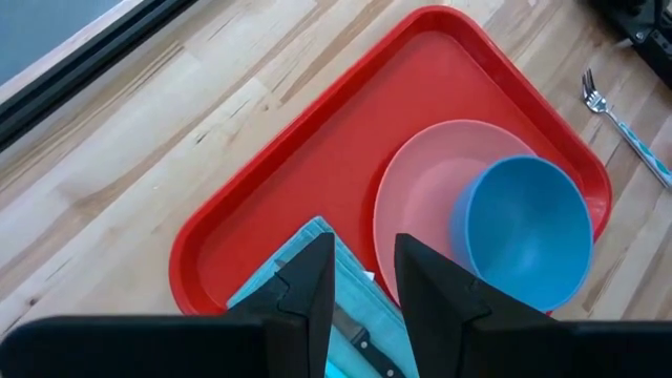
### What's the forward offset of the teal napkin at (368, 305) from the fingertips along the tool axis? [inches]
About 7.3in

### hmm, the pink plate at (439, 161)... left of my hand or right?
Right

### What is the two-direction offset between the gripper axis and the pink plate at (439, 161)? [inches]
Right: 4.1in and down: 1.7in

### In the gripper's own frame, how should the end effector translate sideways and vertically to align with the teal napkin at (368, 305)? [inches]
Right: 0.7in and down: 6.6in

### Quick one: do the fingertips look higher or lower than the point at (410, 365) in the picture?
Higher

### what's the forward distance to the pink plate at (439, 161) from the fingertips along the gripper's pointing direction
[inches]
About 11.0in

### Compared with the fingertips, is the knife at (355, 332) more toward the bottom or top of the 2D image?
Bottom

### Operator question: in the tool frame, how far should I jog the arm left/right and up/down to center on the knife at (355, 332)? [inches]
Right: 0.2in and down: 7.4in

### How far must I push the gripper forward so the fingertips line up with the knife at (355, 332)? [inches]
About 6.7in

